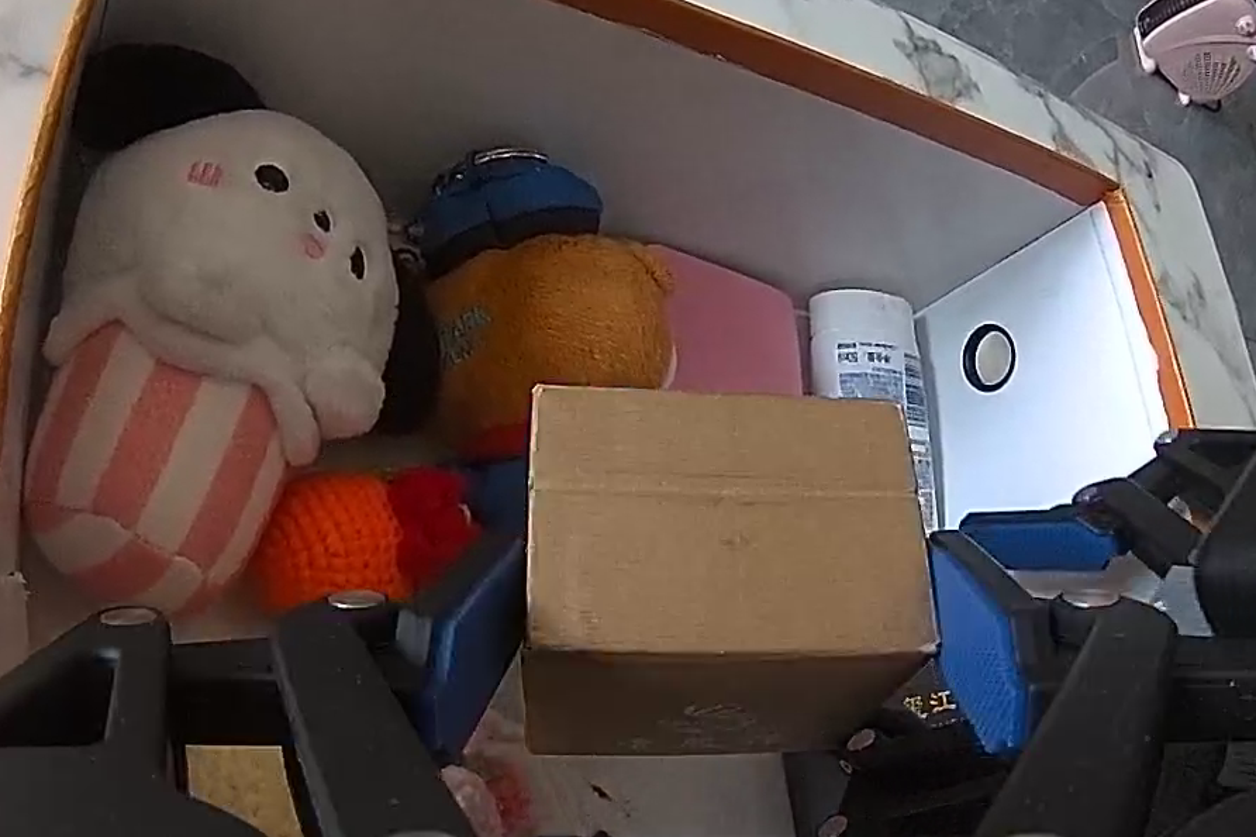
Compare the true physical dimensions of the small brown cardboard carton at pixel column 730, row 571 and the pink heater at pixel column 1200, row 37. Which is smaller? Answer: the small brown cardboard carton
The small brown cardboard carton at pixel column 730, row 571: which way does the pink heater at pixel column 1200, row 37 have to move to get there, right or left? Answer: left
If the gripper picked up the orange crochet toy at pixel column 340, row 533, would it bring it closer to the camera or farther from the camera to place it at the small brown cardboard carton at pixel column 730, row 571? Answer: closer
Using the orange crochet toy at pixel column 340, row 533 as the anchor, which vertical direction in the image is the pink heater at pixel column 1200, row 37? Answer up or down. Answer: up
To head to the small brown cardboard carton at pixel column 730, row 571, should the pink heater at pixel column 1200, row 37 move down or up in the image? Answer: down
